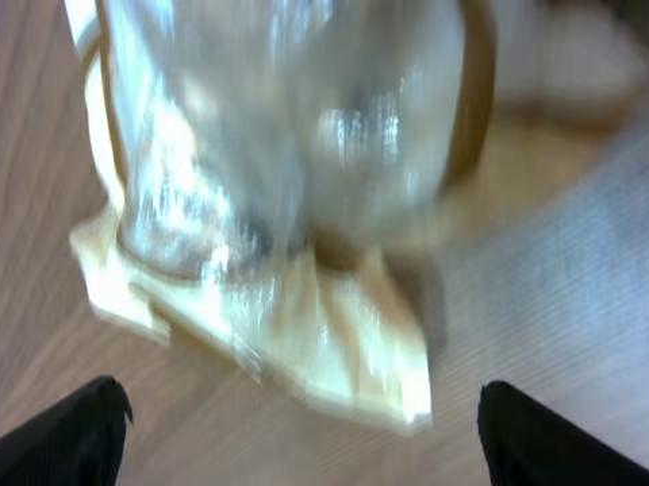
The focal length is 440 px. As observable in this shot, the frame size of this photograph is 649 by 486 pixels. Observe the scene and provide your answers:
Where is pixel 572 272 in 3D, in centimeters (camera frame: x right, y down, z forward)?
(8.0, 0.9, 14.4)

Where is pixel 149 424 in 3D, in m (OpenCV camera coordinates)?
(-0.099, 0.102, 0.243)

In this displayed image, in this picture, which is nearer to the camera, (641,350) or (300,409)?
(641,350)

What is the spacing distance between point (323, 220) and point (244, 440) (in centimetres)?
14.3

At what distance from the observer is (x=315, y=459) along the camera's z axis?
223mm

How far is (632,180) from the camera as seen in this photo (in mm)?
126

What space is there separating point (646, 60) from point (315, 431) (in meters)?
0.191

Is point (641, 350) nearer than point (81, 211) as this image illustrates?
Yes

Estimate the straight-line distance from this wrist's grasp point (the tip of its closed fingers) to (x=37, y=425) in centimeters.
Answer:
5.1

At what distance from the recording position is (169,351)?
20.9 centimetres

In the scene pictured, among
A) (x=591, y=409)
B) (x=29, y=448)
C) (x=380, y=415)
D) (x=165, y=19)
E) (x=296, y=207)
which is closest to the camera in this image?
(x=29, y=448)

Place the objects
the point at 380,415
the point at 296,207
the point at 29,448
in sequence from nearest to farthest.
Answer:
1. the point at 29,448
2. the point at 296,207
3. the point at 380,415

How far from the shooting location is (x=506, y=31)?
0.379 feet

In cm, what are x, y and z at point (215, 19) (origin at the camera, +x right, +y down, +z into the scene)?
(-3.1, -6.3, 12.1)

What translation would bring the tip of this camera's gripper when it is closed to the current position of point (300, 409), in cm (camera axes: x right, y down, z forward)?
(-0.8, 4.4, 11.2)

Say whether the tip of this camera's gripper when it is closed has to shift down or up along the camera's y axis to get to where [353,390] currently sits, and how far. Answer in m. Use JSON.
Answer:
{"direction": "down", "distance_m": 0.025}

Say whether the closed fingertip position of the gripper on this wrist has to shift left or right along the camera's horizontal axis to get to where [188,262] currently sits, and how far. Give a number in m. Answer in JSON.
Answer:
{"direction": "left", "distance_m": 0.040}

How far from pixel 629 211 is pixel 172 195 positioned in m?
0.136

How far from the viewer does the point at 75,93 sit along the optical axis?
0.152 metres

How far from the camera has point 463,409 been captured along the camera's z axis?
18.4 cm

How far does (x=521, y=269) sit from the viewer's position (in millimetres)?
147

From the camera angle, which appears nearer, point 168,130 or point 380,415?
point 168,130

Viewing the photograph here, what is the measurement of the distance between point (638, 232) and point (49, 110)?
0.203 meters

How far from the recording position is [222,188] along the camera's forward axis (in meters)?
0.133

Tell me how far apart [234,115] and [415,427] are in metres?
0.152

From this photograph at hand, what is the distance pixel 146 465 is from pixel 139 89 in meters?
0.236

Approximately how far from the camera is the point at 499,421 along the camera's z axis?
8.7cm
